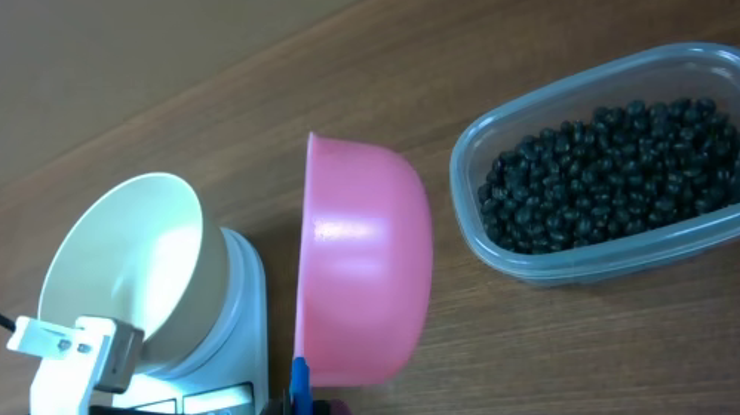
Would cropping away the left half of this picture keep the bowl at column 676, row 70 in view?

Yes

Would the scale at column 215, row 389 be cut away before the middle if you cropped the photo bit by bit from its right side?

No

